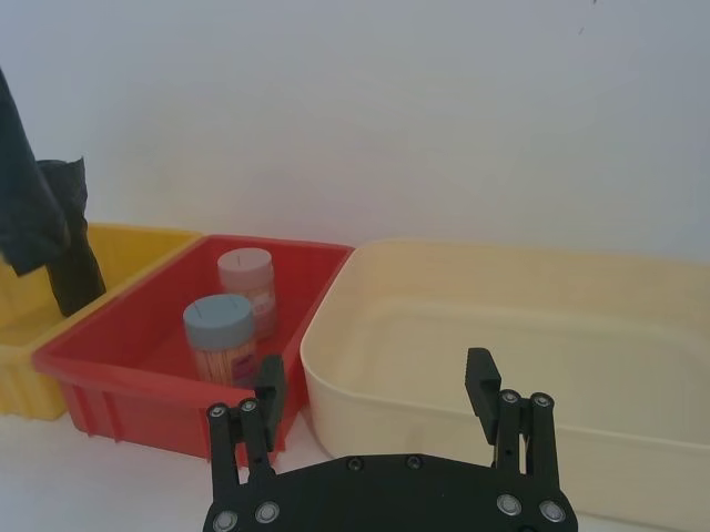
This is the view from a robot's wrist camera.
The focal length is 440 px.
- From the surface at (155, 173), how far is the surface at (651, 160)? I need it in millimeters. Roughly is fine.
- 570 millimetres
- From the surface at (314, 454), how far is the surface at (566, 59)? I need it in millimeters. Roughly is fine.
- 427 millimetres
- From the surface at (345, 142), how far is the surface at (26, 131)? I need it in millimeters. Roughly is fine.
- 428 millimetres
- Can you tell how far the surface at (314, 454) is from the camera? I need it in millimeters. Roughly is fine.
- 307 millimetres
